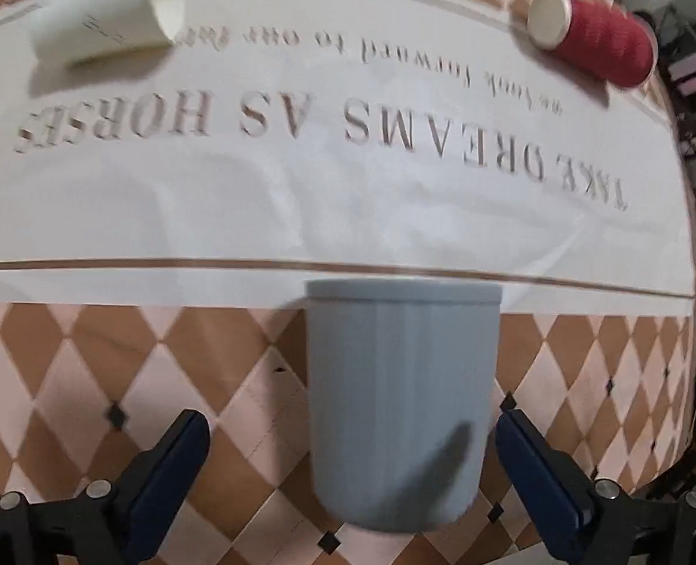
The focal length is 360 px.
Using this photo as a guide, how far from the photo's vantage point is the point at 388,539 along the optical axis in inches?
7.32

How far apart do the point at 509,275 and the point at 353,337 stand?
137 millimetres

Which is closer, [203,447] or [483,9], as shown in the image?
[203,447]

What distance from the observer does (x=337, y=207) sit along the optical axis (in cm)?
19.4

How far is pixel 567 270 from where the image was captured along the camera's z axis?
23.1 cm

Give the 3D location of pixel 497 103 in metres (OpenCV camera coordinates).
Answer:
(0.107, -0.132, 0.227)

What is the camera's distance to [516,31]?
0.24 m

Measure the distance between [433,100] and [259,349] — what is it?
0.614ft

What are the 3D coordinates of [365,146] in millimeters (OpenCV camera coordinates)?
(10, -79, 200)

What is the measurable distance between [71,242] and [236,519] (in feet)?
0.60

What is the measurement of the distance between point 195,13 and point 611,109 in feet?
1.23

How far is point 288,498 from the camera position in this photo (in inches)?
6.91

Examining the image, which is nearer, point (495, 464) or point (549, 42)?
point (495, 464)

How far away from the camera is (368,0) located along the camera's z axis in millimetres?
210

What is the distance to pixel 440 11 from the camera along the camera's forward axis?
224mm

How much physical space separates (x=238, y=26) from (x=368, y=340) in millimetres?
213

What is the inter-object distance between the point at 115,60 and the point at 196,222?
136 millimetres

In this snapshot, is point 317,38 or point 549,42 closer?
point 317,38

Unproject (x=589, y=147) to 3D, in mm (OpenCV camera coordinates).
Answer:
(207, -121, 249)

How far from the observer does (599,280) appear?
241 millimetres

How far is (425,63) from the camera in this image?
215mm

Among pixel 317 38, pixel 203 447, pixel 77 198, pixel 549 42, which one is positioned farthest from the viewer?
pixel 549 42

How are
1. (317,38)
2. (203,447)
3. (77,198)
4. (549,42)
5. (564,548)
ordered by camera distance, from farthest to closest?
(549,42), (317,38), (77,198), (203,447), (564,548)
